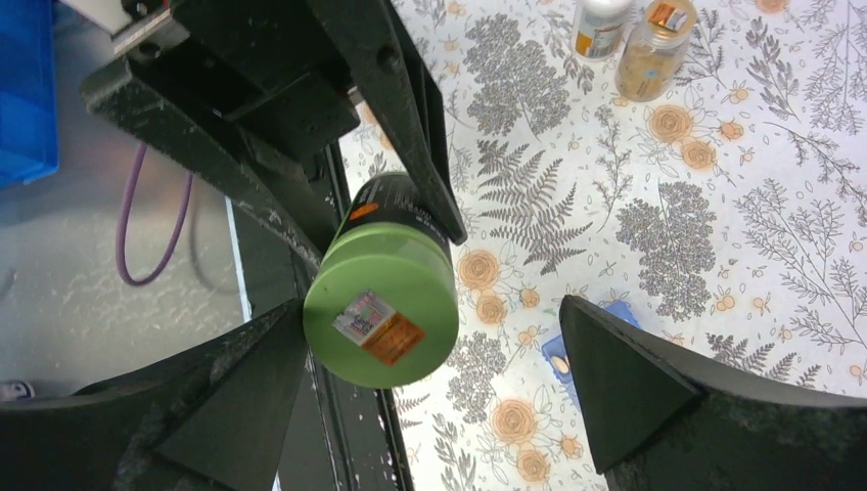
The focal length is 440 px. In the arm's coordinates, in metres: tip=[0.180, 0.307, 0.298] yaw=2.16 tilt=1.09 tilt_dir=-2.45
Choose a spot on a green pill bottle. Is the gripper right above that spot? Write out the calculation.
Green pill bottle: pixel (380, 304)
Where the gripper would land: (435, 304)
Offset right in the image ≈ -0.013 m
Offset up in the image ≈ -0.002 m
Image right, in the arm's axes = (cos(yaw), sin(yaw)) = (cos(2.16), sin(2.16)) = (-0.556, 0.831)
Image up, in the arm's axes = (-sin(yaw), cos(yaw)) = (-0.831, -0.556)
Move = offset right × image right + offset up × image up = -0.013 × (-0.556, 0.831) + (-0.002) × (-0.831, -0.556) = (0.009, -0.010) m
Goal = tip + move = (0.180, 0.307) + (0.009, -0.010) = (0.189, 0.297) m
Distance to move = √(0.009² + (-0.010)²) = 0.013 m
Lined up (within 0.02 m)? 0.013 < 0.02, so yes
